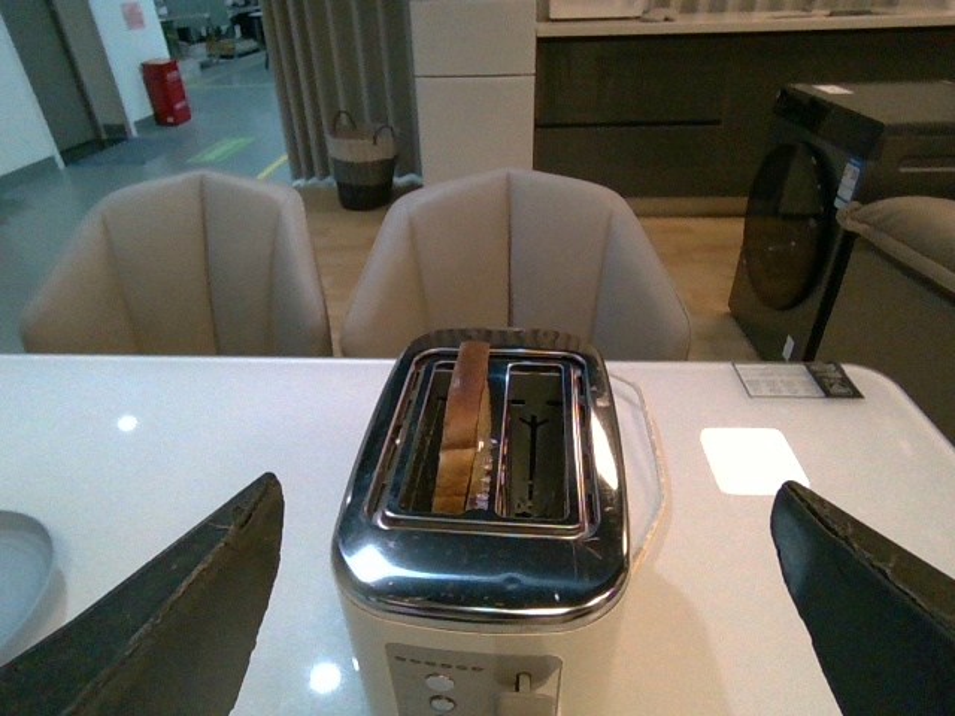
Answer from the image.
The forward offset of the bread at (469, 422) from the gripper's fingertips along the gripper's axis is 20 centimetres.
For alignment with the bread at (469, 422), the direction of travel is left.
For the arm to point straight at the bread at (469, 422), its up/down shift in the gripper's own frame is 13 centimetres down.
